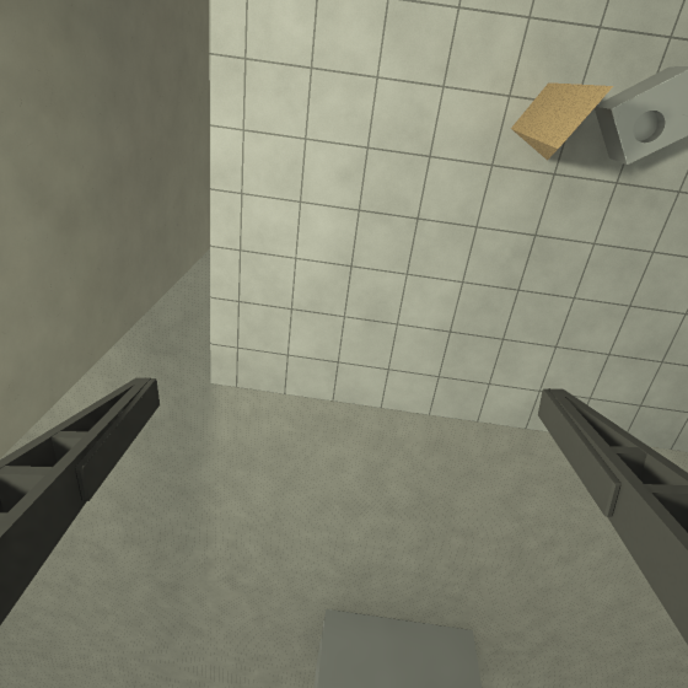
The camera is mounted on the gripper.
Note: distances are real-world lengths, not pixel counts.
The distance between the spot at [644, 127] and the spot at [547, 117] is 9.9 centimeters.
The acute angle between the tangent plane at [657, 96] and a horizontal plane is 0°.
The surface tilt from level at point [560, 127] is 90°.
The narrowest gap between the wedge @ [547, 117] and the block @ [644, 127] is 0.8 centimeters.
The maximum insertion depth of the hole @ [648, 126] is 1.2 centimeters.
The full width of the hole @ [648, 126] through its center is 2.3 centimeters.
